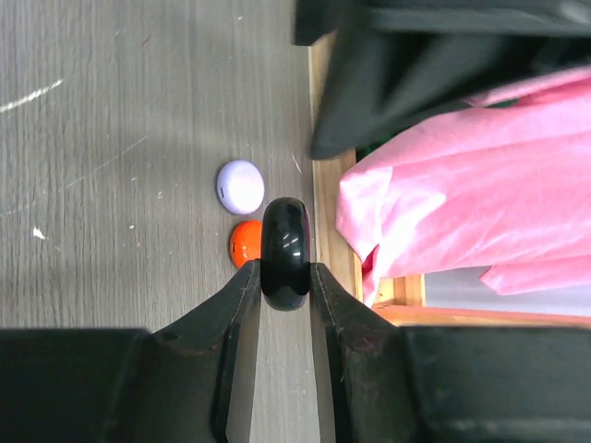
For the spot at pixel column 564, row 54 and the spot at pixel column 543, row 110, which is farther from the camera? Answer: Ranking the spot at pixel column 564, row 54 and the spot at pixel column 543, row 110 by depth, the farther comes out as the spot at pixel column 543, row 110.
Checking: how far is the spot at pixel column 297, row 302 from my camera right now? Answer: The depth of the spot at pixel column 297, row 302 is 0.145 meters.
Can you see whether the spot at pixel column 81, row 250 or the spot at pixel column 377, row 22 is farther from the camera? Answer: Of the spot at pixel column 81, row 250 and the spot at pixel column 377, row 22, the camera is farther from the spot at pixel column 81, row 250.
